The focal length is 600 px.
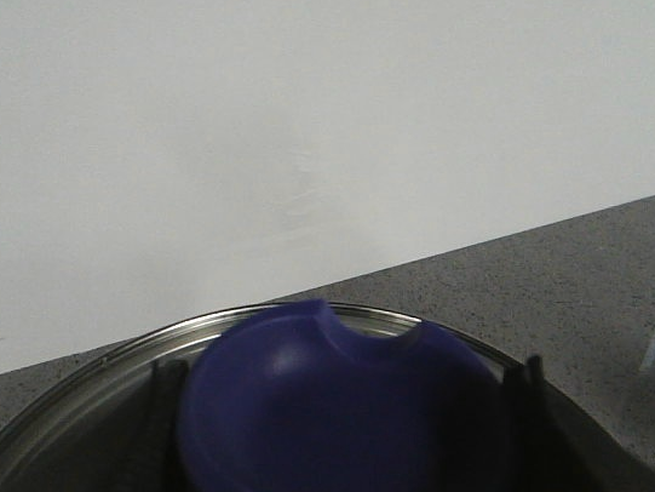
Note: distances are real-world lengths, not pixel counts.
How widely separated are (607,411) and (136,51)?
34.4cm

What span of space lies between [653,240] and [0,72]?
1.678ft

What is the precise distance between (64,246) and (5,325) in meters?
0.060

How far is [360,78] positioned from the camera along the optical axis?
380mm

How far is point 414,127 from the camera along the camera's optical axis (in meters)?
0.418

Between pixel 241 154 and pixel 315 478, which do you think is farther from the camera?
pixel 241 154

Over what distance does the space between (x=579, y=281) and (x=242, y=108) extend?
30.0 centimetres

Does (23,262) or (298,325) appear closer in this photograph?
(298,325)

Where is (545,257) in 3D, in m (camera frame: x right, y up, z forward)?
(0.184, -0.010, 0.498)

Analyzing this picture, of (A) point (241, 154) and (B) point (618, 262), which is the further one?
(B) point (618, 262)

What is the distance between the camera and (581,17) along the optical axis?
43.8cm

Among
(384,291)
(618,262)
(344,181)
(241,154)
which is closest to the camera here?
(241,154)

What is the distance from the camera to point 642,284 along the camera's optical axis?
47.5cm

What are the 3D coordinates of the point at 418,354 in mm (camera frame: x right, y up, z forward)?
(18, -21, 117)

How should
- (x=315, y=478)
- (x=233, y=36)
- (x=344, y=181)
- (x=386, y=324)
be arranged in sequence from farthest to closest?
(x=344, y=181), (x=233, y=36), (x=386, y=324), (x=315, y=478)

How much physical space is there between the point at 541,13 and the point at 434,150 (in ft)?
0.399

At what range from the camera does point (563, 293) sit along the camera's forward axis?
0.460 metres

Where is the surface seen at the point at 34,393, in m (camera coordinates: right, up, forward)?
(-0.170, -0.086, 0.360)

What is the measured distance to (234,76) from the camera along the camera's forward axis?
0.343 meters

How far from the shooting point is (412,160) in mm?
433

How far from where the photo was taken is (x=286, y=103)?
366mm

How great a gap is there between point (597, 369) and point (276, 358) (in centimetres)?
34.6

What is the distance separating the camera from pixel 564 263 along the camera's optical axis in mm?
492
